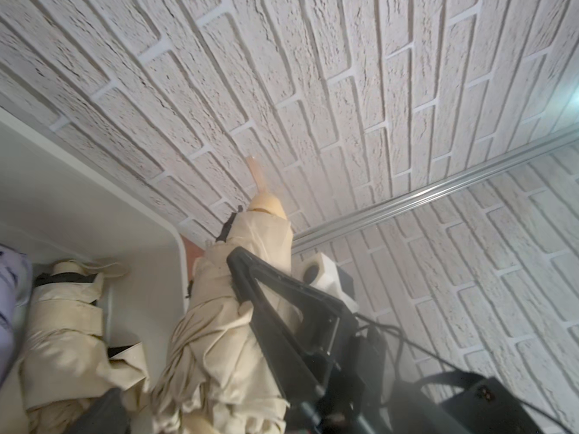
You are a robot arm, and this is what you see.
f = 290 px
Operator: Are the gripper fingertips closer than 64 cm to the off-white storage box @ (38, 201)? True or false?
Robot: true
